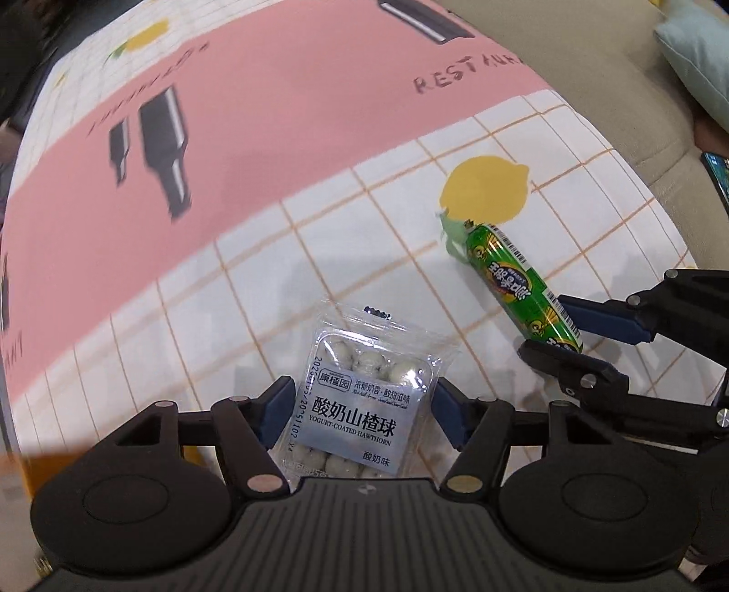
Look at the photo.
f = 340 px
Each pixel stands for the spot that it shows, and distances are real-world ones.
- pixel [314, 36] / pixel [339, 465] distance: 33.1 centimeters
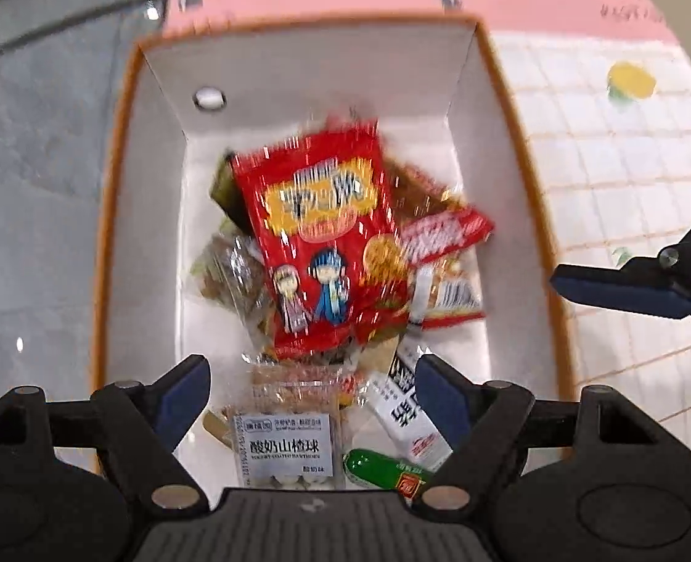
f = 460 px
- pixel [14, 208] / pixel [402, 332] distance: 87.7 centimeters
